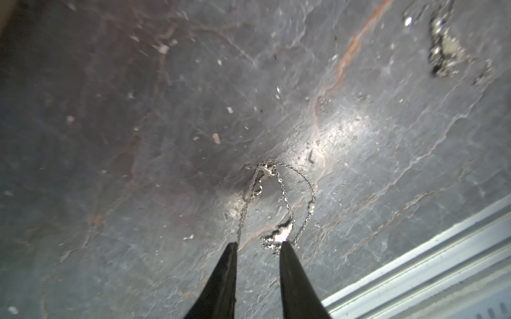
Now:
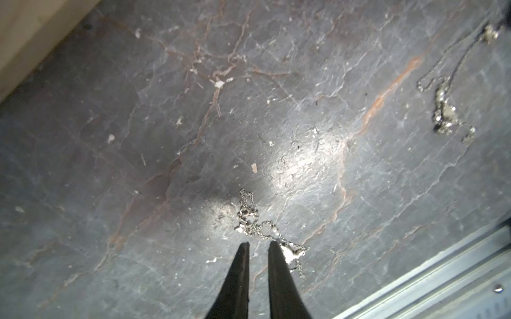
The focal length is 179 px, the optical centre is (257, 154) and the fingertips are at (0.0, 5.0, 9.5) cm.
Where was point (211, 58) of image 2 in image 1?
[150, 21]
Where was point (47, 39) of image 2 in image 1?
out of view
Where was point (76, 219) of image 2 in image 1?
[57, 200]
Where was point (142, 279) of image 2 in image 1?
[126, 255]
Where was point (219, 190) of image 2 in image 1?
[184, 165]
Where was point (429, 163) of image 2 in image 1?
[431, 117]
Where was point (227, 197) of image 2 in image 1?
[193, 172]
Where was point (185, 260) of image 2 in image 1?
[162, 237]
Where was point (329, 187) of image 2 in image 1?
[304, 154]
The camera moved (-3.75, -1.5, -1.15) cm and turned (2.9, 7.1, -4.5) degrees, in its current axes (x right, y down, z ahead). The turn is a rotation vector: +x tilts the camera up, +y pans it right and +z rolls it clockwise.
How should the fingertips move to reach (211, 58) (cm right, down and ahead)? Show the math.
Same point in image 1: (150, 21)
Lens distortion: small
Without the rotation = (150, 21) rotated by (-2.9, -7.1, 4.5) degrees = (134, 15)
Disparity in x = 134 − 211 = -77 px
Pixels from centre = 134 − 257 = -123 px
Depth = (focal length × move right − pixels from centre × move ahead) ÷ disparity = (179 × (-3.75) − (-123) × (-1.15)) ÷ (-77) = (-671.25 − 141.45) ÷ (-77) = -812.7 ÷ (-77) = 10.6 cm
Right of the camera ≈ -2.7 cm
Down from the camera ≈ -5.4 cm
Offset = (right, down, depth) − fingertips = (-2.7, -5.4, 10.6) − (0.0, 5.0, 9.5) = (-2.7, -10.4, 1.1) cm
If I closed now, would that point be between the fingertips? no
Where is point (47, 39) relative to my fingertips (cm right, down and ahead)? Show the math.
Same point in image 1: out of view, so can't triangulate
Depth ≈ 8.6 cm
Right of the camera ≈ -10.1 cm
Down from the camera ≈ -5.2 cm
Offset = (right, down, depth) − fingertips = (-10.1, -5.2, 8.6) − (0.0, 5.0, 9.5) = (-10.1, -10.2, -0.9) cm
If I closed now, would that point be between the fingertips? no
